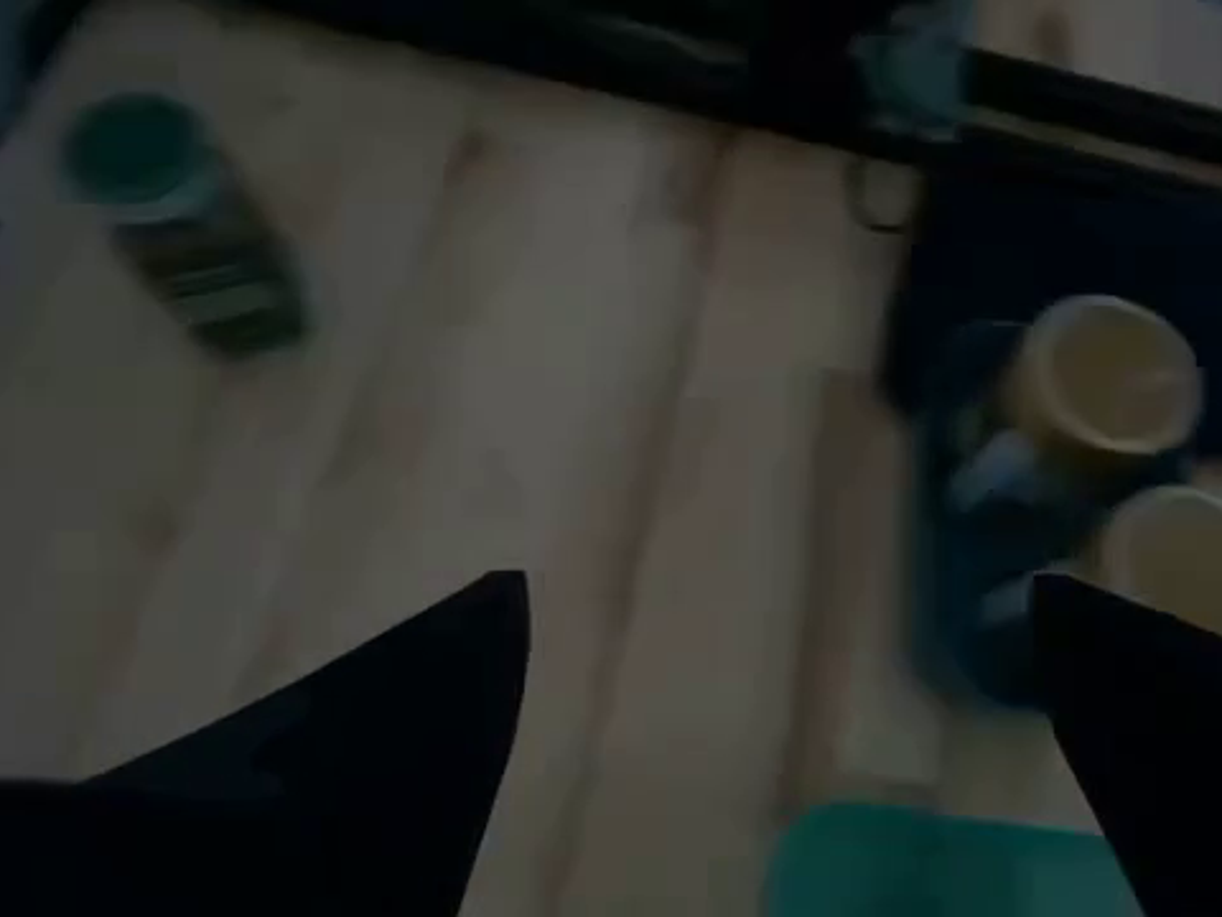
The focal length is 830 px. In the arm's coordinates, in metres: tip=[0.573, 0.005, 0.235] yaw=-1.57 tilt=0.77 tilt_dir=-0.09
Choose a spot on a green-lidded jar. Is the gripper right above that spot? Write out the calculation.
Green-lidded jar: at (179, 217)
Going straight down, the gripper lands at: (690, 750)
Error right in the image ~ -0.180 m
Error up in the image ~ 0.158 m
Image right, in the arm's axes = (cos(yaw), sin(yaw)) = (cos(-1.57), sin(-1.57)) = (0.001, -1.000)
Image up, in the arm's axes = (-sin(yaw), cos(yaw)) = (1.000, 0.001)
Move = error right * image right + error up * image up = -0.180 * (0.001, -1.000) + 0.158 * (1.000, 0.001) = (0.158, 0.180) m
Goal = tip + move = (0.573, 0.005) + (0.158, 0.180) = (0.731, 0.185) m
Distance to move = sqrt(0.158**2 + 0.180**2) = 0.240 m
Lined up (within 0.02 m)? 0.240 >= 0.02, so no
